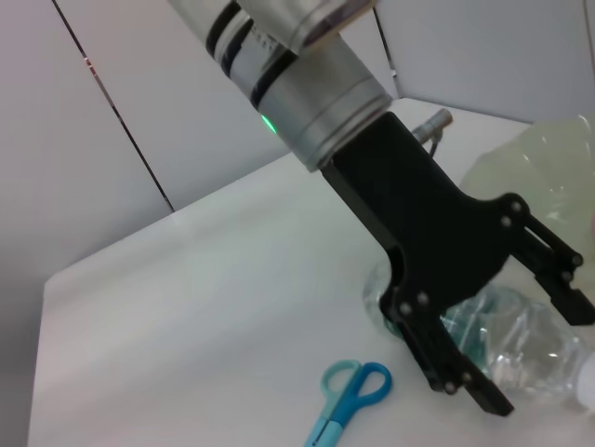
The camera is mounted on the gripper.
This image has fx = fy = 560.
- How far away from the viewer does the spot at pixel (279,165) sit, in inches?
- 33.1 in or so.
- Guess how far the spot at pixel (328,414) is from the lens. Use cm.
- Somewhere near 37.4 cm.
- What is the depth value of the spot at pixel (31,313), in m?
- That's 0.799 m.
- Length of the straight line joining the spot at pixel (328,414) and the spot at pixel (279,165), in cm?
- approx 51.7 cm
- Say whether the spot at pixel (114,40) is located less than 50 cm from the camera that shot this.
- No.
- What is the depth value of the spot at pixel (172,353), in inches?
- Looks like 20.3 in.
